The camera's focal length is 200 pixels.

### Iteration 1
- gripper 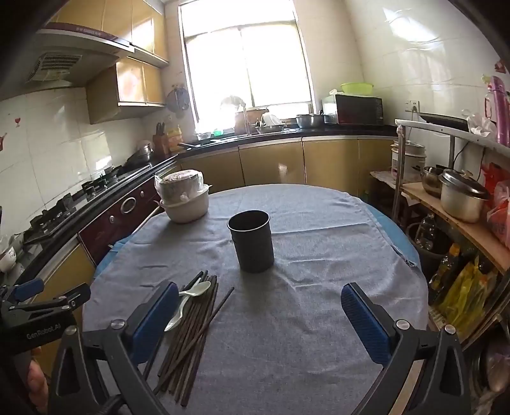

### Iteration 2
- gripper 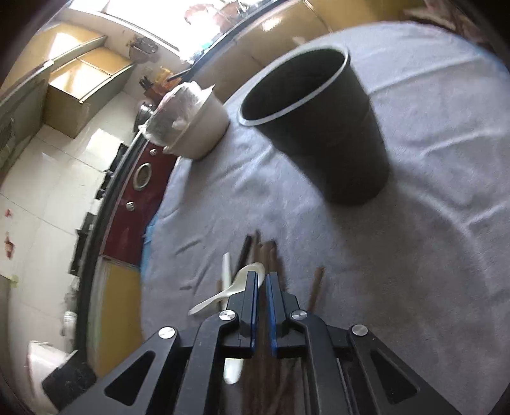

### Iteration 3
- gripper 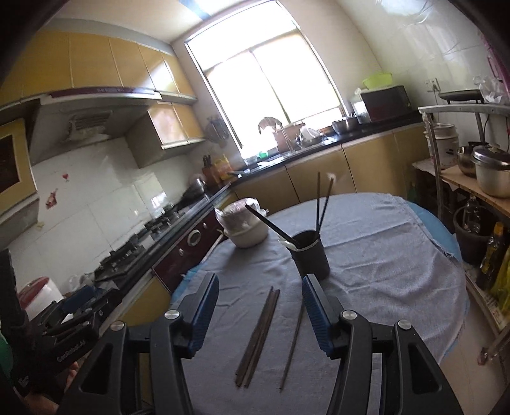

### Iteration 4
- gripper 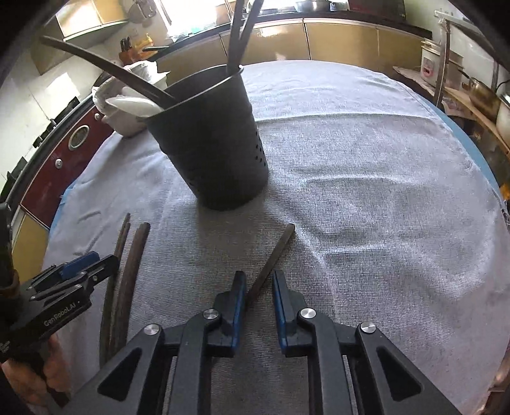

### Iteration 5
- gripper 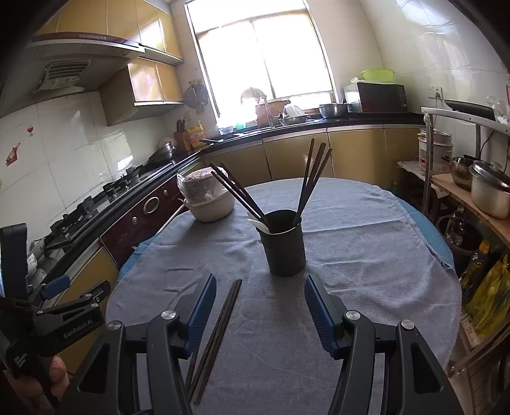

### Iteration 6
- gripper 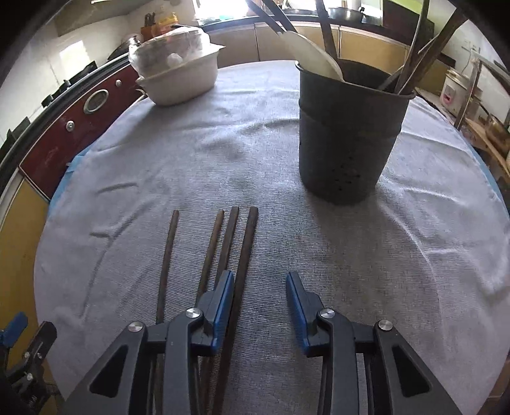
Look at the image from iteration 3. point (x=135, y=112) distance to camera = 98.9 centimeters.
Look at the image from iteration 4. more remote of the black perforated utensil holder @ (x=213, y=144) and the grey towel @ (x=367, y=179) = The grey towel.
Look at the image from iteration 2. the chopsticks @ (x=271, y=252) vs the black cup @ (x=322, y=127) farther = The chopsticks.
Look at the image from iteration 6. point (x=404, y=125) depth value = 21.0 centimeters.
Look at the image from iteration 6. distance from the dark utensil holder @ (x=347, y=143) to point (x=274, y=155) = 9.7 centimeters.
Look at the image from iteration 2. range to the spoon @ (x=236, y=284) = 19.2 centimeters.
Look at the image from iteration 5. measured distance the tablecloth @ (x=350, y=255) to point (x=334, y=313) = 31.3 centimeters.
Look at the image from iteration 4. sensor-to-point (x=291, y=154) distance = 19.0 centimeters.
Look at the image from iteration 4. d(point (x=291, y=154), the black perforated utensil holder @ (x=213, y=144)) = 9.7 centimeters.
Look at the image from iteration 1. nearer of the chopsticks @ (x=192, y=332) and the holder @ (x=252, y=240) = The chopsticks.
